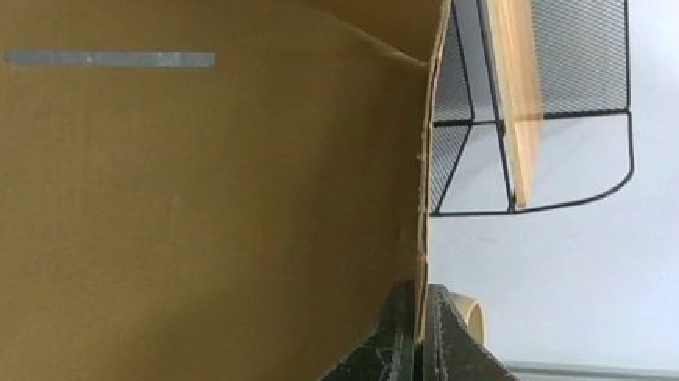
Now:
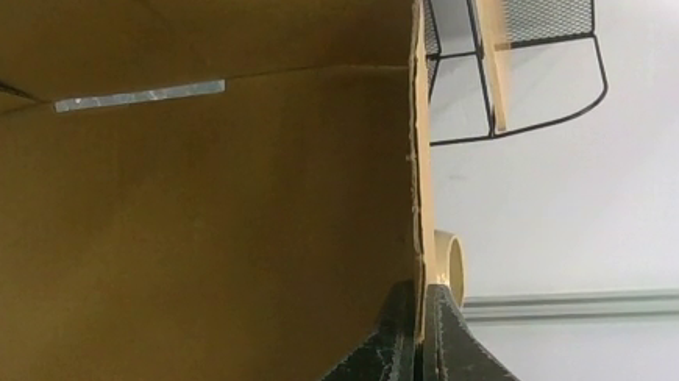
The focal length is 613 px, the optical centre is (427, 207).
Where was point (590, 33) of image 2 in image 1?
[625, 109]
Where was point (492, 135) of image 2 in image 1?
[511, 211]
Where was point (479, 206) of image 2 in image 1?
[506, 273]
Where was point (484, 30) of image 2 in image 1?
[506, 109]
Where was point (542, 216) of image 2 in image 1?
[570, 288]
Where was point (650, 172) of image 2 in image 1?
out of view
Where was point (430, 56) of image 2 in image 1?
[461, 124]
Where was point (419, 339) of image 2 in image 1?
on the gripper
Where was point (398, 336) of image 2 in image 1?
on the gripper
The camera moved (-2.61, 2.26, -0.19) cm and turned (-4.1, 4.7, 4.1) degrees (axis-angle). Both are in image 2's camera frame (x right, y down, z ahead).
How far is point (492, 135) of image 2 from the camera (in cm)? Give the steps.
Match in image 1: (511, 211)
Lens distortion: small
Corrected for the turn = (511, 211) rotated by (4.1, -4.7, -4.1) degrees = (459, 163)
Disparity in x = 459 − 492 = -33 px
Pixels from centre = 459 − 427 = 32 px
Depth = (focal length × move right − pixels from centre × move ahead) / disparity = (613 × (-2.61) − 32 × (-0.19)) / (-33) = (-1599.93 − (-6.08)) / (-33) = -1593.85 / (-33) = 48.3 cm
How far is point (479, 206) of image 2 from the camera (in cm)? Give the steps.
Match in image 1: (506, 273)
Lens distortion: small
Corrected for the turn = (506, 273) rotated by (4.1, -4.7, -4.1) degrees = (458, 225)
Disparity in x = 458 − 479 = -21 px
Pixels from centre = 458 − 427 = 31 px
Depth = (focal length × move right − pixels from centre × move ahead) / disparity = (613 × (-2.61) − 31 × (-0.19)) / (-21) = (-1599.93 − (-5.89)) / (-21) = -1594.04 / (-21) = 75.9 cm
